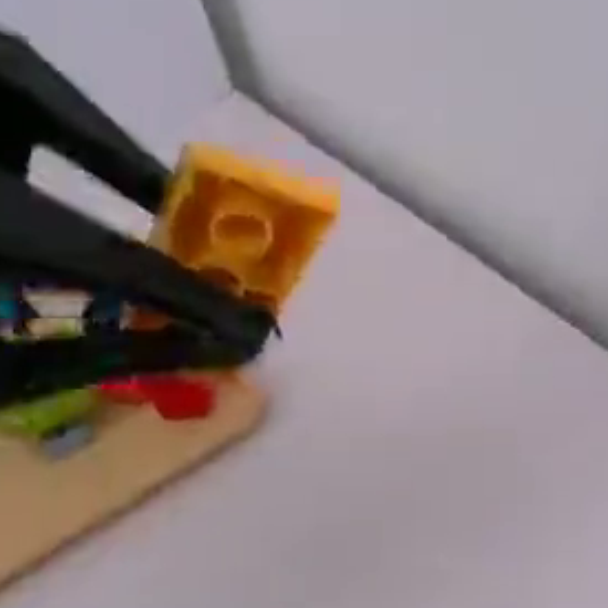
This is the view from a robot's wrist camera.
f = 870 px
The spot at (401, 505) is 0.0 centimetres above the tabletop.
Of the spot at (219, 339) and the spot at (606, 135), the spot at (606, 135) is lower.
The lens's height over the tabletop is 38.3 centimetres.
